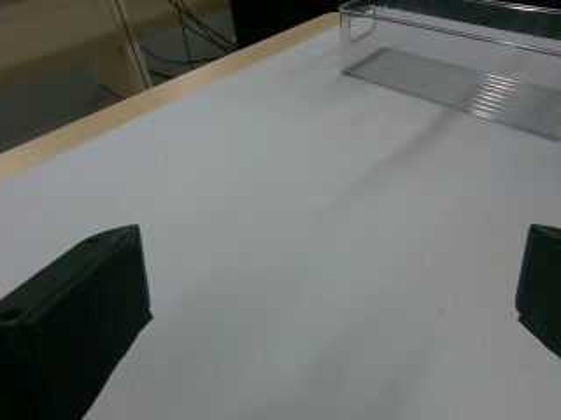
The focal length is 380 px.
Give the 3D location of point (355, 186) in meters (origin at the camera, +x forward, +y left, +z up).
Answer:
(0.309, -0.061, 0.019)

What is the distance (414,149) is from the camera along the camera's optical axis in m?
0.338

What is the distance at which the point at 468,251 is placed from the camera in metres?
0.251

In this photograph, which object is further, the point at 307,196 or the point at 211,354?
the point at 307,196

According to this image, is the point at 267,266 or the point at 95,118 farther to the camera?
the point at 95,118

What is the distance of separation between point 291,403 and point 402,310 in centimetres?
8.3

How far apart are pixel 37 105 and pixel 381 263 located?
223.7 cm

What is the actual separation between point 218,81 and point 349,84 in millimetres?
162

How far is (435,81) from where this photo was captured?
407 millimetres

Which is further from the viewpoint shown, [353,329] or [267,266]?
[267,266]

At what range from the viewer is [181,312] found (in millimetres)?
238

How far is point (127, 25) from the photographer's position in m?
1.548

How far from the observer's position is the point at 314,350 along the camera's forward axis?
211mm

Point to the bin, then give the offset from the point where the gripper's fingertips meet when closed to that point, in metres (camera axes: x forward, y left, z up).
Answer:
(491,60), offset (0.233, -0.183, 0.149)

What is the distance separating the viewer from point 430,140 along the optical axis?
346mm

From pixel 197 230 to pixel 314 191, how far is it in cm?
9.7

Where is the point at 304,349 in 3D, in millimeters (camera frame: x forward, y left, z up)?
(212, -13, -78)

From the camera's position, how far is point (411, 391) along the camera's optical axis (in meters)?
0.190
